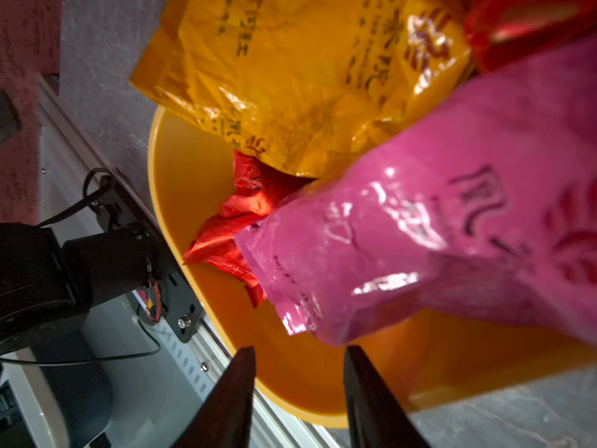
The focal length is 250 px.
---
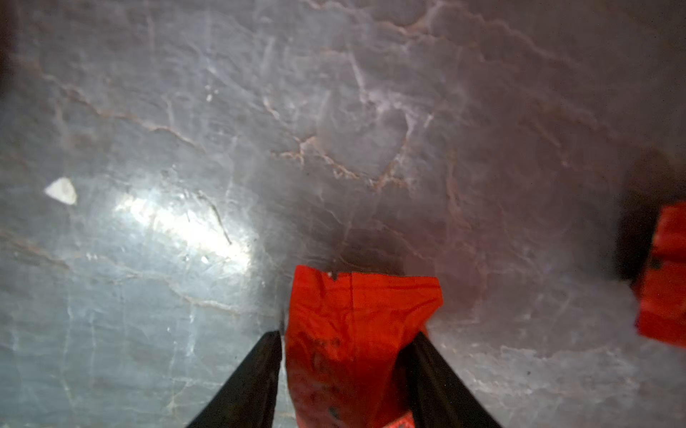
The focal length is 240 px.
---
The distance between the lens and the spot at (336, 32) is 7.6 cm.
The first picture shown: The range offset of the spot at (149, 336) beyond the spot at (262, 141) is 22.6 cm.
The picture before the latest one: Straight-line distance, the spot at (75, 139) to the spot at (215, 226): 35.1 cm.
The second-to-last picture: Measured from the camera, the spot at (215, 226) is 12.8 cm away.
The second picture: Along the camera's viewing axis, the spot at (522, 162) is 9.4 cm out.
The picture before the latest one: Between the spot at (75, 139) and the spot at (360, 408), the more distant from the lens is the spot at (75, 139).
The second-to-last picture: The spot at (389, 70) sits 7.0 cm from the camera.
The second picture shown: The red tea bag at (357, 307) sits 7.8 cm from the camera.
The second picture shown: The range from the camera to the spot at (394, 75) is 8.2 cm.
